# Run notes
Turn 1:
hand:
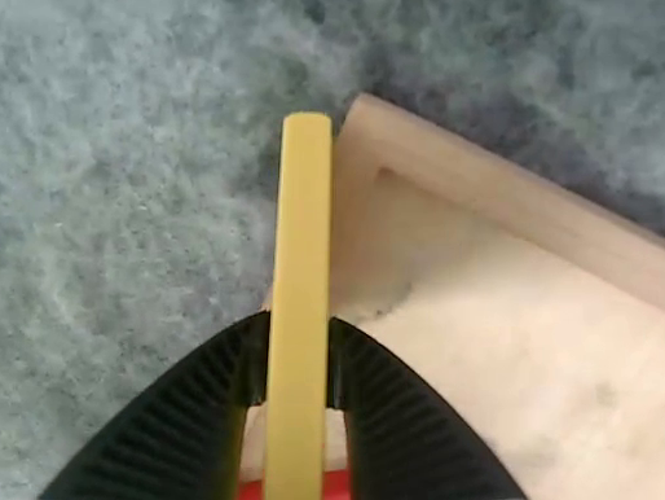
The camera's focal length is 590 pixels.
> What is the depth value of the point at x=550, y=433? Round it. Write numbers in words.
fourteen centimetres
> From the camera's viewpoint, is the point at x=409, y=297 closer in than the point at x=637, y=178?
no
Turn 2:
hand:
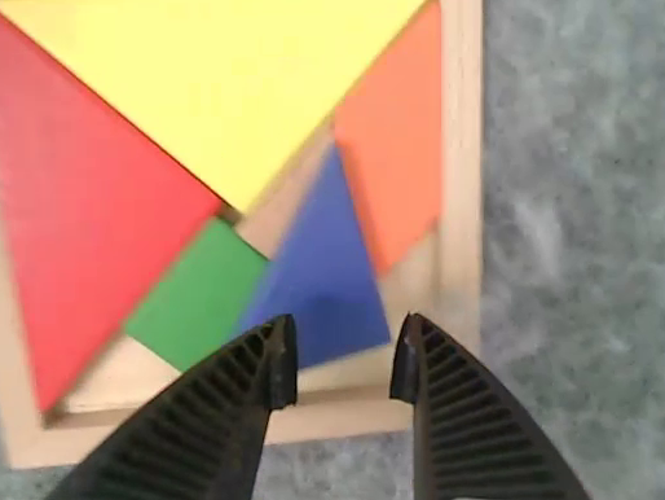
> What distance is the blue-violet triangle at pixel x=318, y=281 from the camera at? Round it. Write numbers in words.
fifteen centimetres
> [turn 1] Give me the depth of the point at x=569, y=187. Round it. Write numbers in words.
twelve centimetres
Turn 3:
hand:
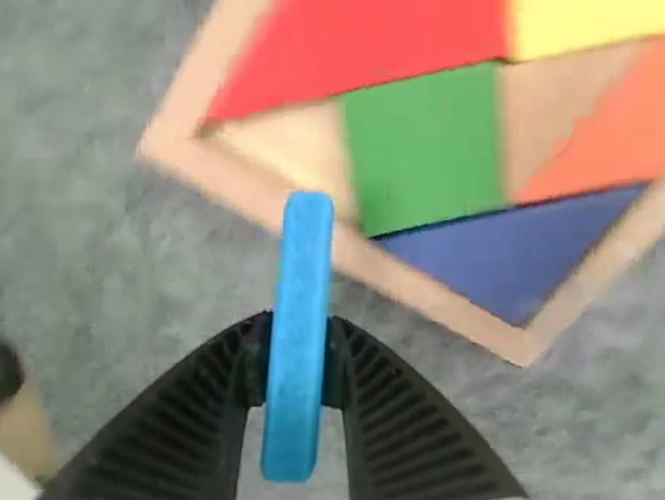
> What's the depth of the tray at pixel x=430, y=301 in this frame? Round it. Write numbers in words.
sixteen centimetres
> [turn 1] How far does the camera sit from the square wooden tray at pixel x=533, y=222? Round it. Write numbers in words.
twelve centimetres
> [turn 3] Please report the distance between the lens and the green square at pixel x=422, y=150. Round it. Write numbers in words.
fourteen centimetres
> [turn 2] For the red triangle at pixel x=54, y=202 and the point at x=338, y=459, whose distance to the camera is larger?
the point at x=338, y=459
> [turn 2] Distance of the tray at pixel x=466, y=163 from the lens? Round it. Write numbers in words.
fifteen centimetres
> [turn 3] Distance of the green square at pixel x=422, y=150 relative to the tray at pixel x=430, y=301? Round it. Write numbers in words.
four centimetres
